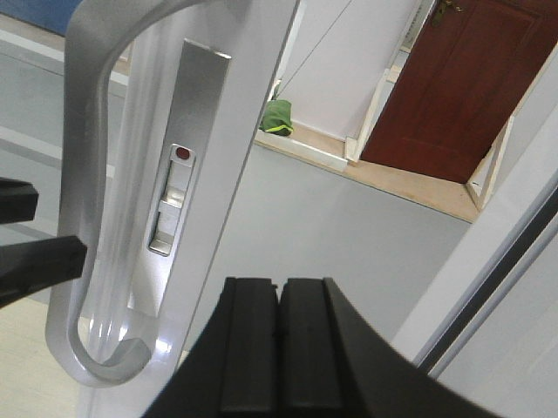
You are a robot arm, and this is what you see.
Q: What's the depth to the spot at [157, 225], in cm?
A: 31.2 centimetres
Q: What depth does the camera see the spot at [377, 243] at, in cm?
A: 208.2 centimetres
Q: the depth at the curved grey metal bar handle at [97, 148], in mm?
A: 234 millimetres
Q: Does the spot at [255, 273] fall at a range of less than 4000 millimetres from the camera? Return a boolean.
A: true
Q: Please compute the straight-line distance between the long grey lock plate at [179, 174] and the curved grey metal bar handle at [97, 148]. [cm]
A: 6.5 centimetres
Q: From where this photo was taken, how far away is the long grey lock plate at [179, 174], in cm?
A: 29.0 centimetres
